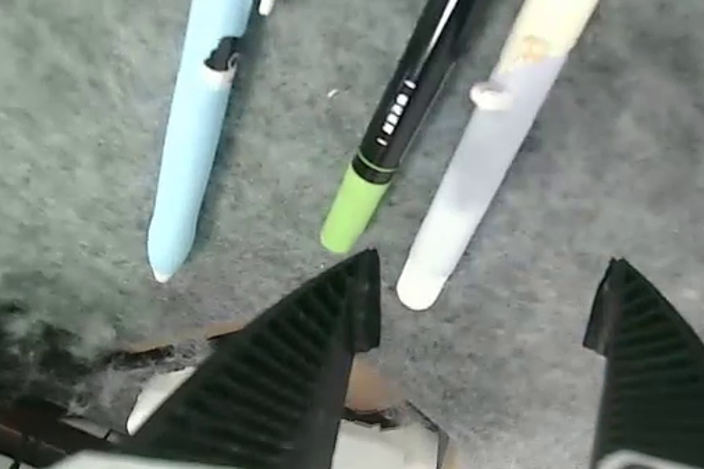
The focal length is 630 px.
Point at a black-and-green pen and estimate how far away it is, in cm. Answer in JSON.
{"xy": [415, 89], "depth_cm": 13.9}
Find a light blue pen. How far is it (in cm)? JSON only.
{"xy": [220, 34], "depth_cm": 13.1}
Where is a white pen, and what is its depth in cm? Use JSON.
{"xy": [533, 75], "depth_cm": 13.5}
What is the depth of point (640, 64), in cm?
13.5
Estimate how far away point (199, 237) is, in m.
0.173
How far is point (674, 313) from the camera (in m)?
0.112
